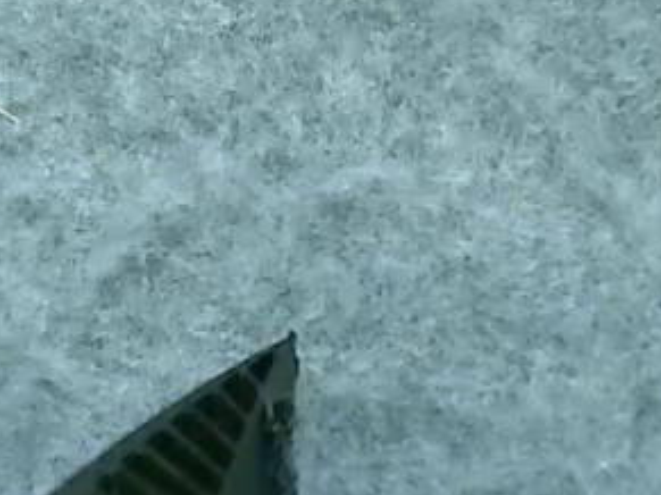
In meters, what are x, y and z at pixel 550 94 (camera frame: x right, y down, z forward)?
(0.029, -0.020, 0.133)

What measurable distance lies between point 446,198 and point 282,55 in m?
0.03

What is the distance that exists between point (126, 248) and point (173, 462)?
0.04 metres

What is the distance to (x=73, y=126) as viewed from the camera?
0.458ft

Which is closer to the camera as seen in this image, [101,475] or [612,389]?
[101,475]

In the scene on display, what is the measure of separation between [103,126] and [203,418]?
0.05 meters

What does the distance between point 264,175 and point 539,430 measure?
0.05 m

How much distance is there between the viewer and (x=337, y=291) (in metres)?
0.14

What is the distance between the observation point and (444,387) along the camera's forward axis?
5.27 inches

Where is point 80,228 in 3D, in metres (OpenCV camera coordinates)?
(-0.034, -0.003, 0.139)

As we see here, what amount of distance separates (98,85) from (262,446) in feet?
0.18

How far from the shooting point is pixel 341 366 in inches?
5.33

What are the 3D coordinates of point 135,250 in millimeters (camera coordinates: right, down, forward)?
(-26, 0, 139)

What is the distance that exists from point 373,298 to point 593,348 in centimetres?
2.9

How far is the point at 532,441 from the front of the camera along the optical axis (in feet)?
0.43

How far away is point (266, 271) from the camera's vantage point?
137 mm

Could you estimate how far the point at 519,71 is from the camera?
134 mm

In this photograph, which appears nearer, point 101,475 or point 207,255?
point 101,475

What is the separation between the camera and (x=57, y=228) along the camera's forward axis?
140 millimetres

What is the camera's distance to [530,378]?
0.436ft

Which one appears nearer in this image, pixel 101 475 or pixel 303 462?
pixel 101 475
